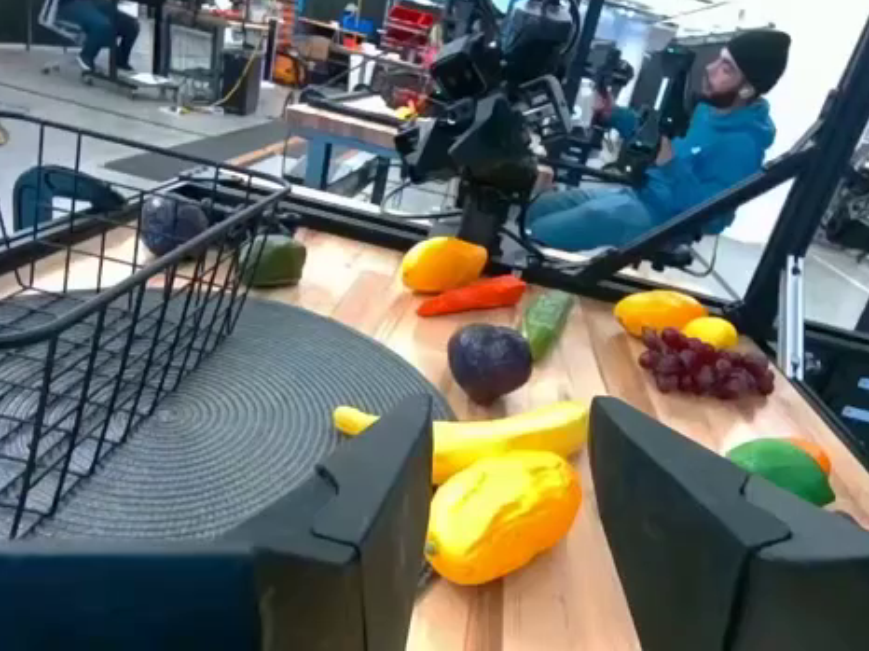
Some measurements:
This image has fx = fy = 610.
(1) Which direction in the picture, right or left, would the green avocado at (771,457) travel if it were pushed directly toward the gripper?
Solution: left
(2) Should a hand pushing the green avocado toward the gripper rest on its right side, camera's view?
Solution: yes
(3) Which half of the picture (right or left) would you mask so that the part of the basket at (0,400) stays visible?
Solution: right
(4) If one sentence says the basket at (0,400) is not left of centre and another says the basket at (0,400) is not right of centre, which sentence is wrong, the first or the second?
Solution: the first
